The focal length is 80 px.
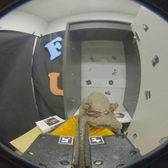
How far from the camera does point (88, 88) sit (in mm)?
597

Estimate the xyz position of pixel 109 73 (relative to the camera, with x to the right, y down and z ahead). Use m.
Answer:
(0.190, -0.092, 0.559)

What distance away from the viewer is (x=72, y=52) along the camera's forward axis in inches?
16.48

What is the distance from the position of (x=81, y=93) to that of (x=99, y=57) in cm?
34.9

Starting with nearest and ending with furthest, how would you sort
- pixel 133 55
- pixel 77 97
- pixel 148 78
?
pixel 148 78 < pixel 133 55 < pixel 77 97

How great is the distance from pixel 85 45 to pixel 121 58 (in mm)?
302

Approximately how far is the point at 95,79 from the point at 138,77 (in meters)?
0.313

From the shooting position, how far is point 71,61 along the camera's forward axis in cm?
40.7

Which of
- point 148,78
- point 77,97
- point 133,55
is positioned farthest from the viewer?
point 77,97

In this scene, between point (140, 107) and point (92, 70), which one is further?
point (92, 70)

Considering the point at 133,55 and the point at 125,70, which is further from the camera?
the point at 125,70

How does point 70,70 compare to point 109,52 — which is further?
point 109,52

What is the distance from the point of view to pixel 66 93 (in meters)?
0.347

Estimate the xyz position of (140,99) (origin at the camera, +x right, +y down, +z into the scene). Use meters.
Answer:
(0.260, 0.079, 0.292)

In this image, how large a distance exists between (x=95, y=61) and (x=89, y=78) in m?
0.158

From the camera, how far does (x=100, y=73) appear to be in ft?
1.884

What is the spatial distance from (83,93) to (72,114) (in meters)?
0.236

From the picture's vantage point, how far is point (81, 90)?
1.982 feet

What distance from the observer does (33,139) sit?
388 mm

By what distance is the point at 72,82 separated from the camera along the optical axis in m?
0.423

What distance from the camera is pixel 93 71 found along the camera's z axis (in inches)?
22.98

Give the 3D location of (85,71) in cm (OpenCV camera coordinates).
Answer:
(1.4, -10.6, 59.6)

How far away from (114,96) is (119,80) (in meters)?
0.141
